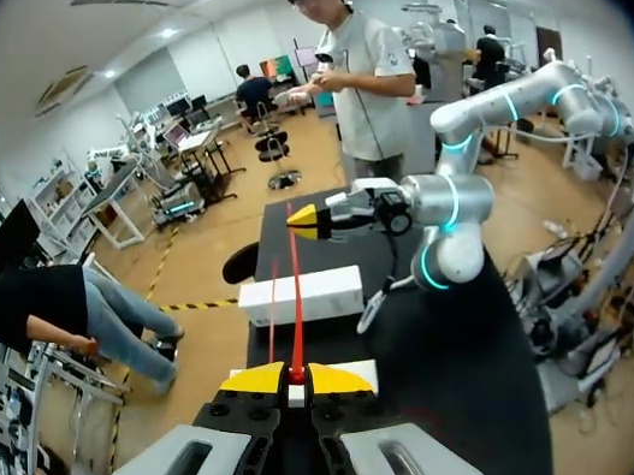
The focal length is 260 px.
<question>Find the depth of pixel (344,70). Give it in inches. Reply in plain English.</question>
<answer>Pixel (344,70) has a depth from the camera of 32.3 in.</answer>
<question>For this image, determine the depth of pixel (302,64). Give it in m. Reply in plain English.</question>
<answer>From where the picture was taken, pixel (302,64) is about 3.633 m away.</answer>
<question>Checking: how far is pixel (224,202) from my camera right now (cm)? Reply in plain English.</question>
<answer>In this image, the depth of pixel (224,202) is roughly 266.1 cm.</answer>
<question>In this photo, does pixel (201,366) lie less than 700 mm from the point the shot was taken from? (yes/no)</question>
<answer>No.</answer>
